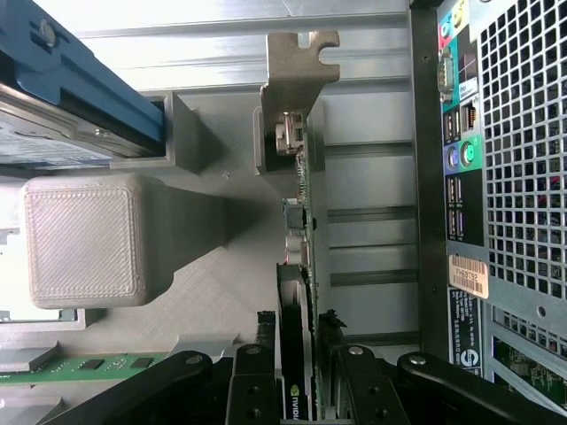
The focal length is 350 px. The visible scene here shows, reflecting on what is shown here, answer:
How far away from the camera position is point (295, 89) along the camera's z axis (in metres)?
0.101

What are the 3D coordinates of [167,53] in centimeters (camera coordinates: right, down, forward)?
(-7.2, -10.2, 21.7)

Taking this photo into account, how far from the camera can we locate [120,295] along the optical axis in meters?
0.073

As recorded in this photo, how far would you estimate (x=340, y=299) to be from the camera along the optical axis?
8.60 inches

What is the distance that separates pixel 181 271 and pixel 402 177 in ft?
0.488

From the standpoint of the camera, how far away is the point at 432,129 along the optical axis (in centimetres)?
19.7

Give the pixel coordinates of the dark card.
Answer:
[297, 283]

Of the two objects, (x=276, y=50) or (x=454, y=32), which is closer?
(x=276, y=50)

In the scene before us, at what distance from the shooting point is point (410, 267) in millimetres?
217

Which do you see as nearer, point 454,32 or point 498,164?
point 498,164

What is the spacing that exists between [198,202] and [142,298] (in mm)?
68

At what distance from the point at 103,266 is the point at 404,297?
0.618 ft

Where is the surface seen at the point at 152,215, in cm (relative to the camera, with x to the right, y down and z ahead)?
(-2.9, 0.0, 7.7)

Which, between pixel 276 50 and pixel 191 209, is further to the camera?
pixel 191 209

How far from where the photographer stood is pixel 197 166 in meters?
0.208

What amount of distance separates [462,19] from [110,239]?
18.9 cm

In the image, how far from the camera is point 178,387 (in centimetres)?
8.8

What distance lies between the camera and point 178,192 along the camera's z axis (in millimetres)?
104
